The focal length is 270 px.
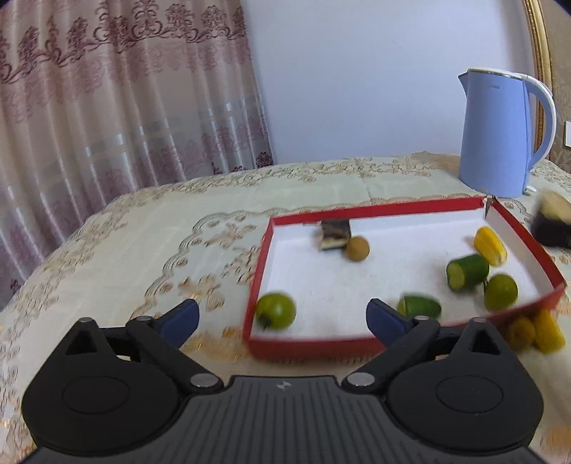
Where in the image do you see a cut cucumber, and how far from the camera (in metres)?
[468,272], 0.204 metres

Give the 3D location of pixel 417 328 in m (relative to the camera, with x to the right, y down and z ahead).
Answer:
(0.048, 0.033, 0.083)

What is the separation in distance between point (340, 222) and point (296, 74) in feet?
3.509

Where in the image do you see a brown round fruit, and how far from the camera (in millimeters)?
(357, 249), 279 millimeters

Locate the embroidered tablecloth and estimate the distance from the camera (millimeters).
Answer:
[161,232], 438 millimeters

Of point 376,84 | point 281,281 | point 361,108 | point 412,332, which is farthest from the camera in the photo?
point 361,108

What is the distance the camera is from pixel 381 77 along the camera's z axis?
0.939 meters

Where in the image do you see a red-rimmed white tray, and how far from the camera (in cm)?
[410,209], 31.9 cm

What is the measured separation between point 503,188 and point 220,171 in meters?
1.131

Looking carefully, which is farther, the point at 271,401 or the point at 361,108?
the point at 361,108

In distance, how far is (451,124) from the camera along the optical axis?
3.053 feet

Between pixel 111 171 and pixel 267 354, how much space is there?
877 millimetres

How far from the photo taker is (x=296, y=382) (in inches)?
2.42

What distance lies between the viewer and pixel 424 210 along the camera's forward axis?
31.6 cm

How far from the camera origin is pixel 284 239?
0.346 m

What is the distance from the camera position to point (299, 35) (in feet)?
3.129

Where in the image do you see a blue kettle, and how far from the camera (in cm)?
[498,137], 32.5 cm

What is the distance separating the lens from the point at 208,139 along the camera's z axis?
110.8cm

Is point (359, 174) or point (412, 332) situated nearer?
point (412, 332)

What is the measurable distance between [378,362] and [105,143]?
97.6 cm

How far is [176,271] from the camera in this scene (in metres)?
0.330

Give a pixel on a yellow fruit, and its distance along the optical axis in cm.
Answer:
[490, 245], 23.6 cm

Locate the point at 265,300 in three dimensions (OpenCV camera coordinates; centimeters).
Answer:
(-1.5, 5.3, 22.0)
